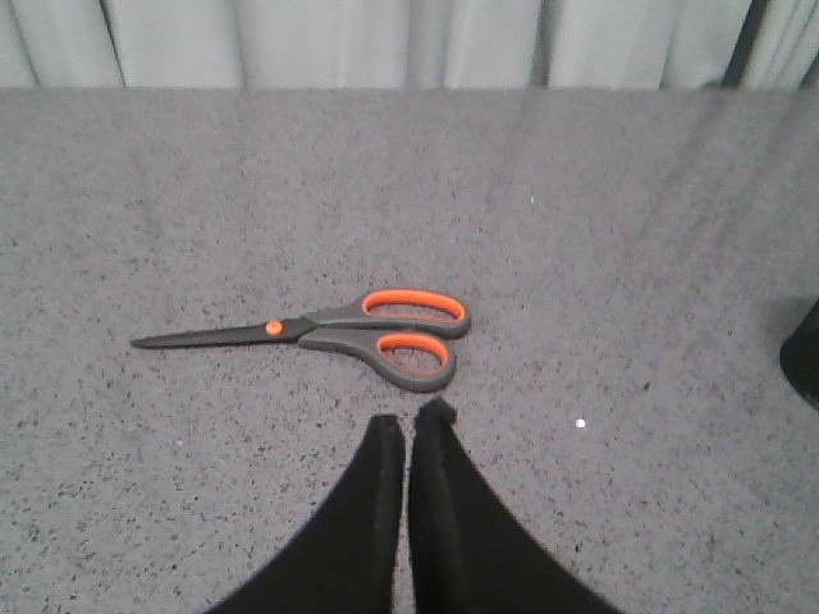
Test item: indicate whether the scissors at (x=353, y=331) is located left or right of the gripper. Left
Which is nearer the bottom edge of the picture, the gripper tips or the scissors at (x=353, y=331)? The gripper tips
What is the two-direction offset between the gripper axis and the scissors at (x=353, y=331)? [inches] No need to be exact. Left 1 in / down 4 in
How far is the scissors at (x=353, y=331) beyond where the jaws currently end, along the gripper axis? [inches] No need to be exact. 10 in
